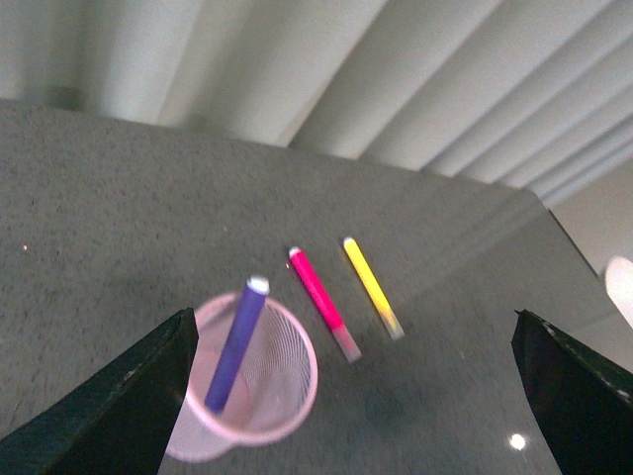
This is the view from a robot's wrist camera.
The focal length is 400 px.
A straight line from the pink pen at 321,300 to the cup at 247,396 would be 5 in long.
Of the pink pen at 321,300 and the cup at 247,396, the camera is farther from the pink pen.
The z-distance from the camera to the surface at 589,368 is 3 in.
The depth of the surface at 590,386 is 3 in.
